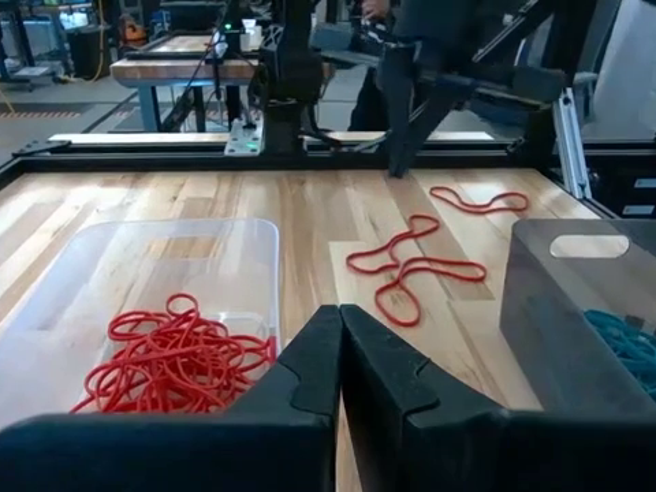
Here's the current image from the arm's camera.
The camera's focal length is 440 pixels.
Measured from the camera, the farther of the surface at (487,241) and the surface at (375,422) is the surface at (487,241).
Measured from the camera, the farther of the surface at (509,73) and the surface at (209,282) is the surface at (209,282).
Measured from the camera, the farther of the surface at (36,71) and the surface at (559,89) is the surface at (36,71).
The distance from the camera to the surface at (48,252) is 42 centimeters.
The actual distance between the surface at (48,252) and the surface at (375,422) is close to 45 centimeters.
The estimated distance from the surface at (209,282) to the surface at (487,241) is 28 centimeters.
